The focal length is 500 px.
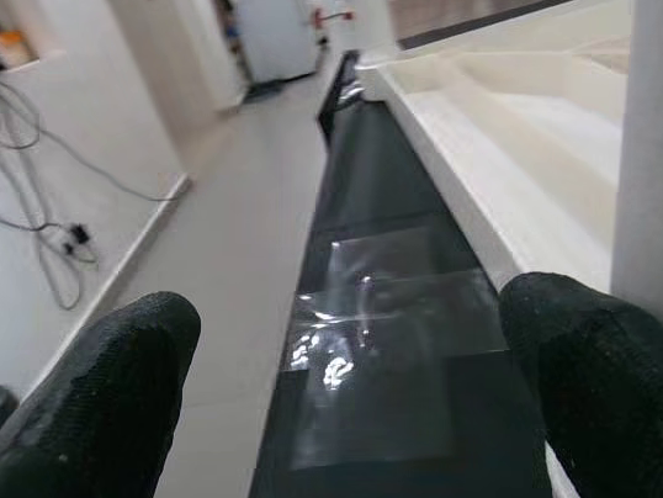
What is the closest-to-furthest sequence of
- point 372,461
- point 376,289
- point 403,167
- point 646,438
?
point 646,438
point 372,461
point 376,289
point 403,167

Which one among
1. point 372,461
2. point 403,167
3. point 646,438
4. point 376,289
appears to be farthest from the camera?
point 403,167

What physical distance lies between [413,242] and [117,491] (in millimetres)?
255

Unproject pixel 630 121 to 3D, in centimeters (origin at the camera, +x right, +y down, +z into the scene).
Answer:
(4.7, -2.0, 8.0)

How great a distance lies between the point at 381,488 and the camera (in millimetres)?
171

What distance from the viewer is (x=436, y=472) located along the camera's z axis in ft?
0.56

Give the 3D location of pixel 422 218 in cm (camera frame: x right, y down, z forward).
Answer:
(5.8, -1.9, 32.3)

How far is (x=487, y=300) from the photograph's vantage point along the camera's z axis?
244mm

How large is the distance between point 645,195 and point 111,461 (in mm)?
86

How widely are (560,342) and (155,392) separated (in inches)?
2.48

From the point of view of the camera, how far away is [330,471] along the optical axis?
18.3 cm

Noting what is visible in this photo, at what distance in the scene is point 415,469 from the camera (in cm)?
17.5

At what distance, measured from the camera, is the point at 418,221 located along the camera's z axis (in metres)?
0.32

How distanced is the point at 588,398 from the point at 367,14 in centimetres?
52.9

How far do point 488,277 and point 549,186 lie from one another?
0.273 ft

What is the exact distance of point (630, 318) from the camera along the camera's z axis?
0.239ft

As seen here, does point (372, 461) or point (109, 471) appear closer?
point (109, 471)

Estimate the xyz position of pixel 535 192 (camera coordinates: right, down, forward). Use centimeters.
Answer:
(11.9, -3.3, 29.7)

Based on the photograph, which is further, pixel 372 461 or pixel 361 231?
pixel 361 231

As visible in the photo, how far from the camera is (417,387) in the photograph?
210 mm

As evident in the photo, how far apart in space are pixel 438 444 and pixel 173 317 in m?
0.13

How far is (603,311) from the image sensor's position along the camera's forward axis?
76 millimetres
